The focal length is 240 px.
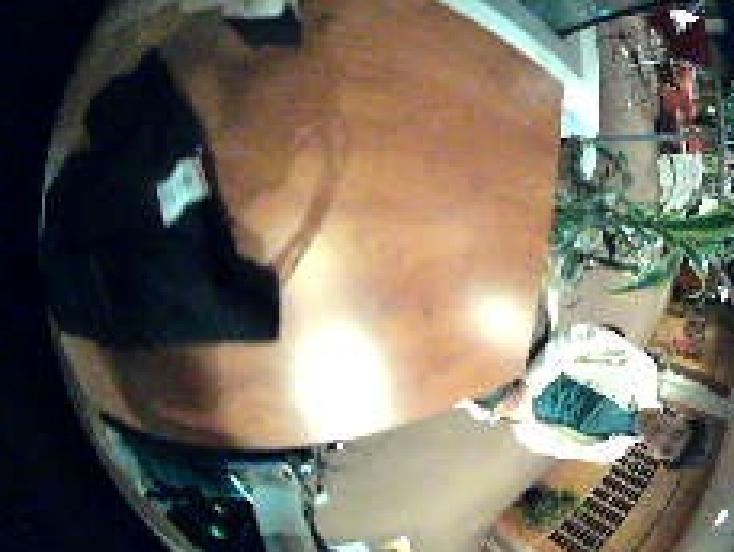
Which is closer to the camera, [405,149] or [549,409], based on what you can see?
[405,149]

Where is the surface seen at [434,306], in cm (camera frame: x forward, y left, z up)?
(31.6, -8.6, -4.2)

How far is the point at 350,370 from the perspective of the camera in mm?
313

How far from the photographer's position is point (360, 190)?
25.3 centimetres

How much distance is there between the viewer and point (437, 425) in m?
1.500

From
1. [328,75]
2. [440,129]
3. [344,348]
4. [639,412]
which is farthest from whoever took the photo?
[639,412]

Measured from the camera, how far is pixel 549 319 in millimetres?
705

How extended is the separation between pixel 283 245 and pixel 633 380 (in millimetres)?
1017

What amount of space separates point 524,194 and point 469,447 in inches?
85.08

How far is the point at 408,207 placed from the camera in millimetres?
268

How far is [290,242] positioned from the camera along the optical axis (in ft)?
0.834

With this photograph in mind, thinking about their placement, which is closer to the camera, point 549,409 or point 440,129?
point 440,129

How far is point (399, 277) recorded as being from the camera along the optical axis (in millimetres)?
292

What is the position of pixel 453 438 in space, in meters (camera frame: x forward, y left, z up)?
(1.590, -0.520, -1.239)

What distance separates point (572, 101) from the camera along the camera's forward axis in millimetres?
508

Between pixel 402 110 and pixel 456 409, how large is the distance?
176.1 cm

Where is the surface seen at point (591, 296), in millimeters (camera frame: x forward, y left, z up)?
(1659, -2105, -311)

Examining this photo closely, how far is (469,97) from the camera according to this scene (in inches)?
9.37

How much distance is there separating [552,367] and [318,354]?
75.1 cm

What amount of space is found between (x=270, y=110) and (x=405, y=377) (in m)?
0.354

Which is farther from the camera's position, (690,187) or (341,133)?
(690,187)

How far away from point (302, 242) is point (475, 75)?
301 mm

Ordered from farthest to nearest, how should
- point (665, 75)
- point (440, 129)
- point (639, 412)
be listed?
point (665, 75), point (639, 412), point (440, 129)
